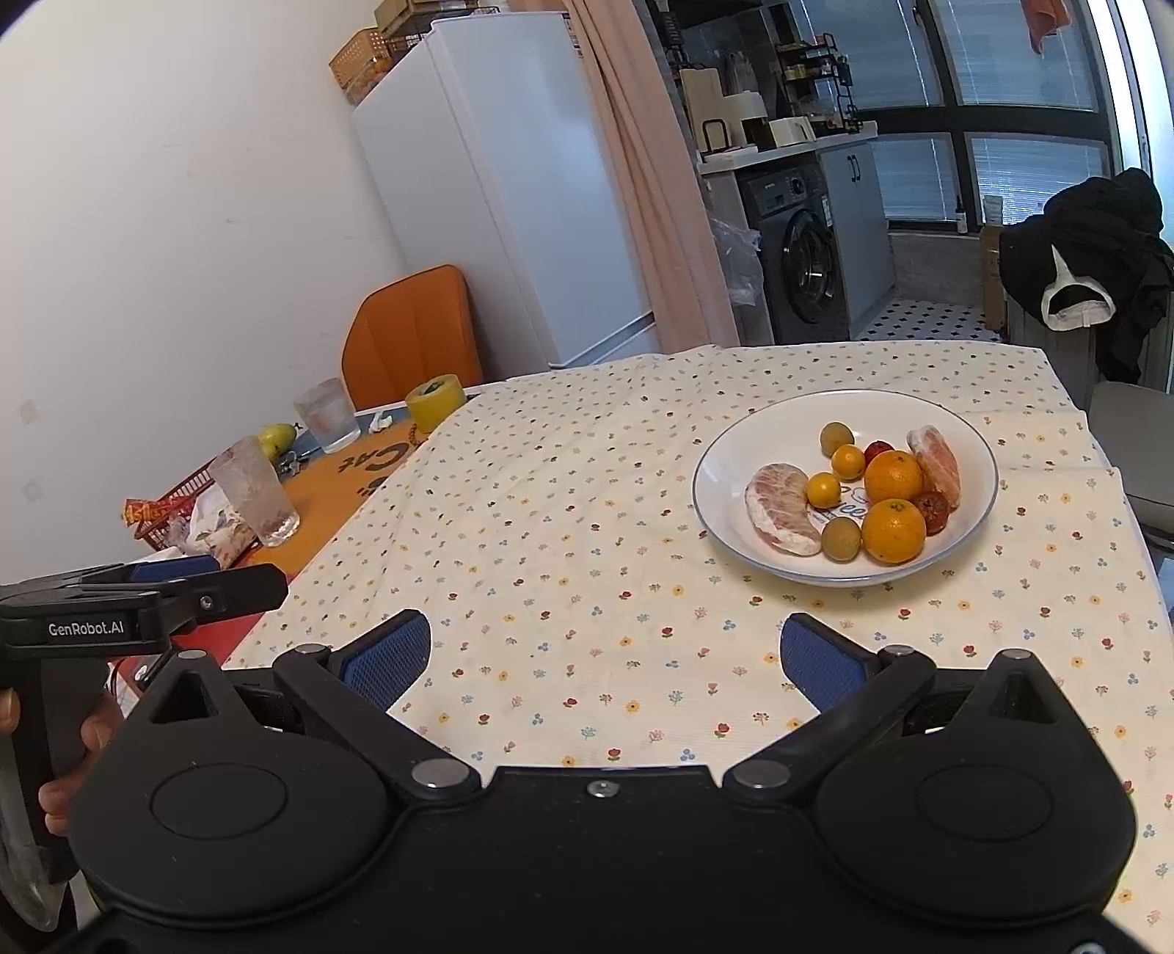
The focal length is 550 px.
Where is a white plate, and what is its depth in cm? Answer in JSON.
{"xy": [780, 432], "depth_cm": 41.2}
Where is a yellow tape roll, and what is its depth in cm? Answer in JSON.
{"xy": [438, 395], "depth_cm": 69.8}
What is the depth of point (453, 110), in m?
0.93
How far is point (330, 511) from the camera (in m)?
0.62
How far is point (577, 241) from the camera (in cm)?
117.4
